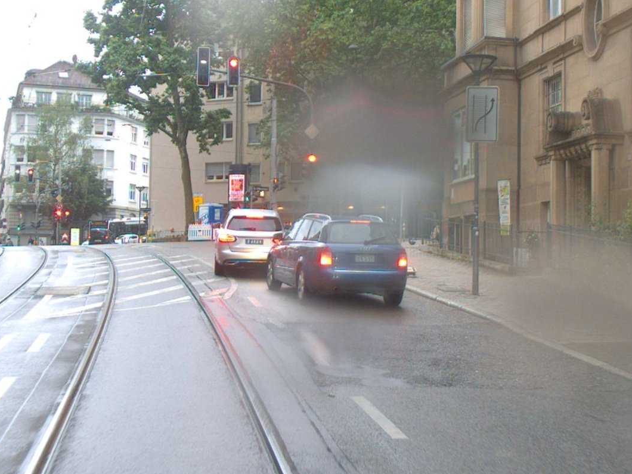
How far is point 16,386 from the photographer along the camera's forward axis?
319 inches

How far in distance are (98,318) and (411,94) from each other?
43.3 m

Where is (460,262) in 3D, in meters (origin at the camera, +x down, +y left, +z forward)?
(0.67, -3.95, 26.52)

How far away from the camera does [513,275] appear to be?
23.2m

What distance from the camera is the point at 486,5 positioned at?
94.6ft

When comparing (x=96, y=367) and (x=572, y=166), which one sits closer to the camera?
(x=96, y=367)

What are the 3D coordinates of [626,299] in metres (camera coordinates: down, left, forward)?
(0.94, -4.98, 15.64)

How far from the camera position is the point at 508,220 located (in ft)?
88.2

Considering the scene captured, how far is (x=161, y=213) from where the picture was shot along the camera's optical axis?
248 ft

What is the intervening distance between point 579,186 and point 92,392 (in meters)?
18.3

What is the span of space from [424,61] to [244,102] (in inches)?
979

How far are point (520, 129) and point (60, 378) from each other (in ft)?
70.2

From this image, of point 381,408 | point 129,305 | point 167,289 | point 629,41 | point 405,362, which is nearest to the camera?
point 381,408

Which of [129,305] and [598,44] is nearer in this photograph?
[129,305]

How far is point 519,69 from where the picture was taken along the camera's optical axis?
90.8ft

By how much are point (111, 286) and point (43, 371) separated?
9323mm

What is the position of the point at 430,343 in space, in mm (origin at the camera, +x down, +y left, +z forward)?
(1210, -1356, 11515)

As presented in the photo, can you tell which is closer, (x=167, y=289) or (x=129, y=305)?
(x=129, y=305)

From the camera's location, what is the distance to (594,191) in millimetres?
21819

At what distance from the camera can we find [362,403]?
774 centimetres

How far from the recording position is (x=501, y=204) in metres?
27.4

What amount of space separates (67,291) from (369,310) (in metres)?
5.47

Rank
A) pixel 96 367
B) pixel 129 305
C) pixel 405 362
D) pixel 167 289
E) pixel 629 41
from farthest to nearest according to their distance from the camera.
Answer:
1. pixel 629 41
2. pixel 167 289
3. pixel 129 305
4. pixel 405 362
5. pixel 96 367
